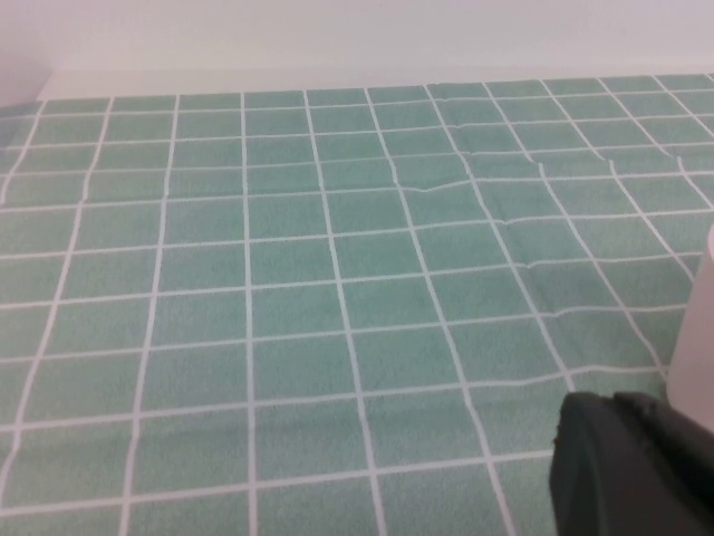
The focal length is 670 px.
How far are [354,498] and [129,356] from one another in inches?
4.91

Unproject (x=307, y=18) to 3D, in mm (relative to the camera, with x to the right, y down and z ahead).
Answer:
(-34, -204, 535)

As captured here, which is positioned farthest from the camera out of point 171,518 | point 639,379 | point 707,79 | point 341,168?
point 707,79

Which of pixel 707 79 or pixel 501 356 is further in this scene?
pixel 707 79

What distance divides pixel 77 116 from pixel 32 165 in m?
0.07

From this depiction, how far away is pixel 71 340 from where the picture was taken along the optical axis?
319mm

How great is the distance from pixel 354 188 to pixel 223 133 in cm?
11.6

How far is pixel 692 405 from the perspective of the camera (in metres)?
0.28

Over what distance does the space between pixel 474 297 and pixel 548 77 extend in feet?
1.01

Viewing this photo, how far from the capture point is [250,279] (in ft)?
1.17

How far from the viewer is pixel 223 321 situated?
330 millimetres

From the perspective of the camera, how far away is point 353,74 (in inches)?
22.10

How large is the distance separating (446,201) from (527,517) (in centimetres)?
21.4

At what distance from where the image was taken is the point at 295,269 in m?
0.36

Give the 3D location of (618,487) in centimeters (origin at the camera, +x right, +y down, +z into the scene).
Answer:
(3.2, 2.5, 8.1)

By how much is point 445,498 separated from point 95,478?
13.5 centimetres

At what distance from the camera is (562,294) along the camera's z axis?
353 mm

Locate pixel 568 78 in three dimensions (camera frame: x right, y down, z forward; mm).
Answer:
(184, -168, 576)

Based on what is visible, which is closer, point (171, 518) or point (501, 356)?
point (171, 518)

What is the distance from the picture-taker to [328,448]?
0.901 feet

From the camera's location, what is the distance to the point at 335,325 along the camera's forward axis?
32.9 cm

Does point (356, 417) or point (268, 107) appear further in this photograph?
point (268, 107)

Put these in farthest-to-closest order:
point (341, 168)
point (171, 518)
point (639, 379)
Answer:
point (341, 168), point (639, 379), point (171, 518)
